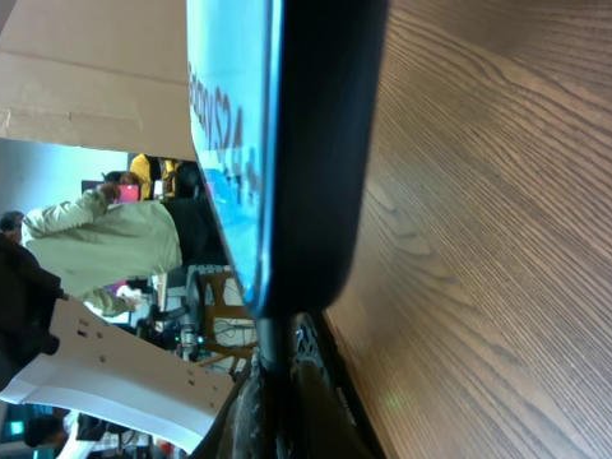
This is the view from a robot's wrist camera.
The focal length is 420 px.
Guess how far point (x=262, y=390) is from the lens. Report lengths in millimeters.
Point (x=262, y=390) sits about 75 millimeters away.
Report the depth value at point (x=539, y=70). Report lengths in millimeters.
I'd estimate 282 millimeters.
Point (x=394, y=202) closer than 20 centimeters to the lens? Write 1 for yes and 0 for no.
0
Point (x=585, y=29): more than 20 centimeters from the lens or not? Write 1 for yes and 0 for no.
1
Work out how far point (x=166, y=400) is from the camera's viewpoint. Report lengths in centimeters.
Depth: 32.3 centimeters.
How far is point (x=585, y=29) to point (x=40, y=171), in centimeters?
Roughly 417.9 centimeters.
